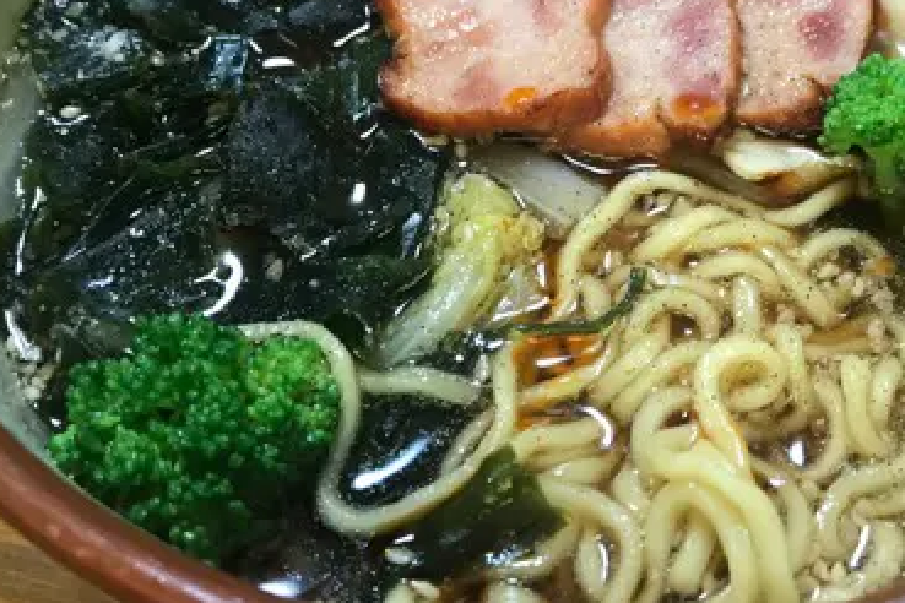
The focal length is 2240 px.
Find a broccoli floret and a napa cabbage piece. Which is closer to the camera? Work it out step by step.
Broccoli floret: pixel (199, 432), depth ≈ 25.3 cm
Napa cabbage piece: pixel (467, 268), depth ≈ 27.9 cm
Depths: 25.3 < 27.9
Closer to the camera: broccoli floret
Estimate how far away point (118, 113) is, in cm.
29.1
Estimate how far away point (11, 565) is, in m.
0.276
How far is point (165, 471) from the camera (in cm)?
25.1
